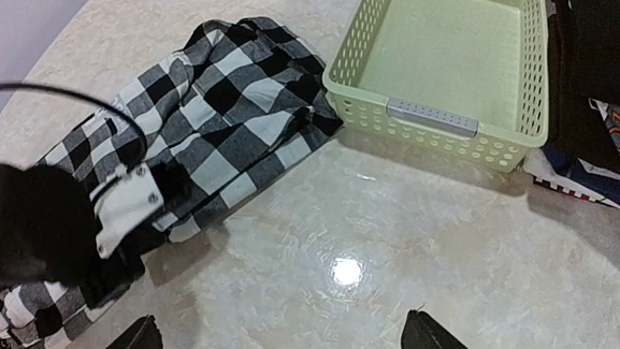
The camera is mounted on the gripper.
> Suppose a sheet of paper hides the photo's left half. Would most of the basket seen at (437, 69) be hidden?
No.
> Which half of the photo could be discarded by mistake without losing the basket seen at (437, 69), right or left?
Left.
